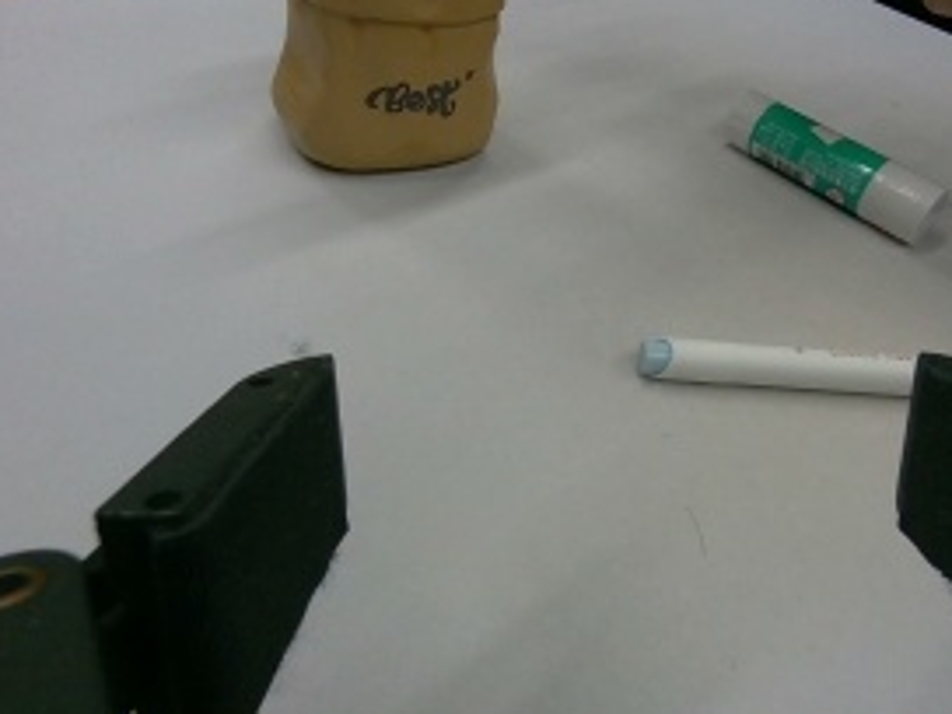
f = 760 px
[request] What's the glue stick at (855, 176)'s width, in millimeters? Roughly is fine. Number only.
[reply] 26
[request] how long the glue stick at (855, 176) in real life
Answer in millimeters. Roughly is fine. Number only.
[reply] 94
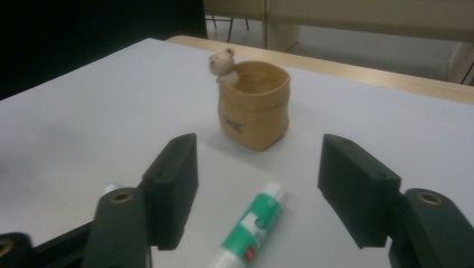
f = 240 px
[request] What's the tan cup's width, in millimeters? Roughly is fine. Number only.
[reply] 73
